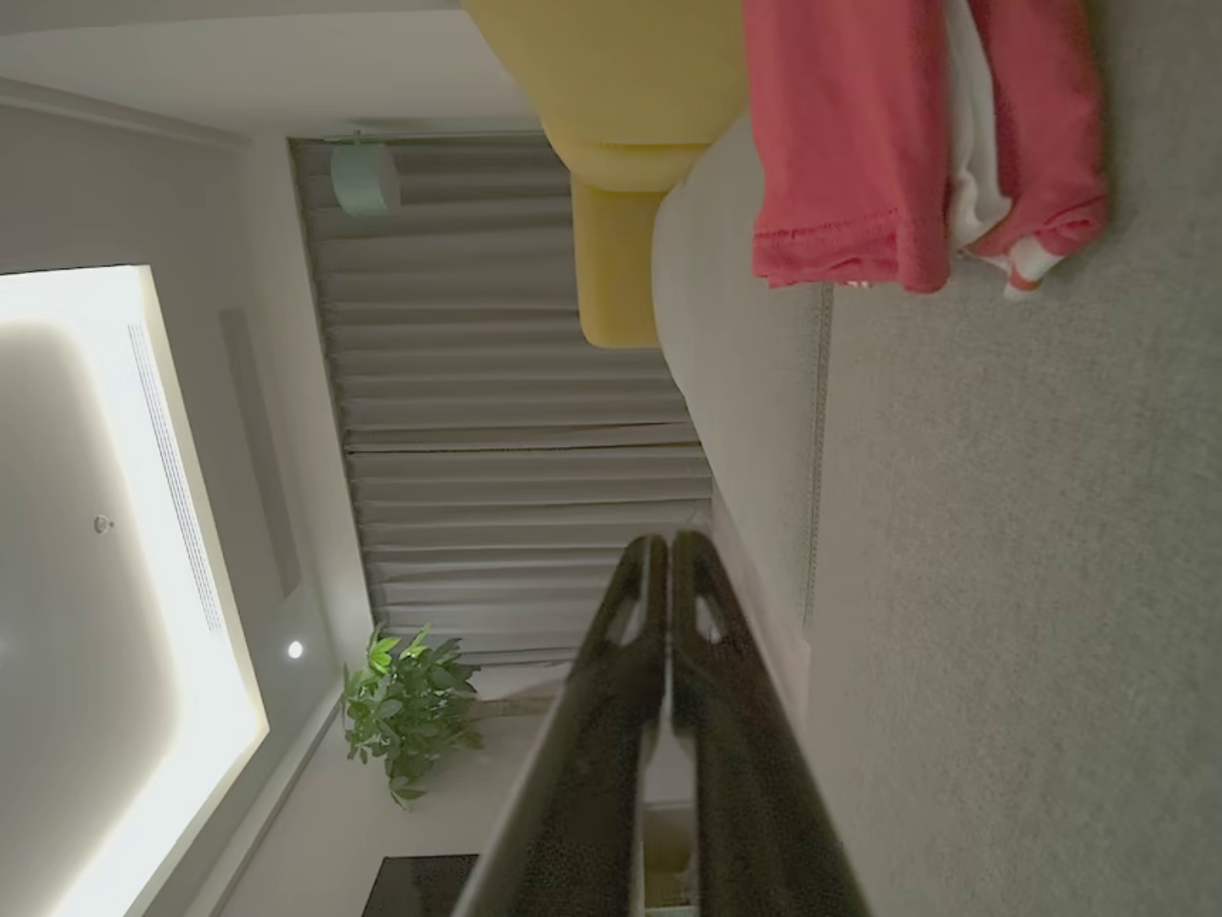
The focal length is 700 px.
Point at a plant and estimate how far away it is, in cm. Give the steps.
Position in the image: (406, 701)
Endpoints: (347, 723), (468, 710)
Span in pixels = √((468 − 347)² + (723 − 710)²) = 122 px
Physical span ≈ 56.7 cm
Depth = focal length × physical span ÷ span in pixels = 700 × 56.7 ÷ 122 = 325.3 cm
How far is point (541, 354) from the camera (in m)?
3.707
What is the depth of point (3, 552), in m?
2.195
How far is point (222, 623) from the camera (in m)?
3.164
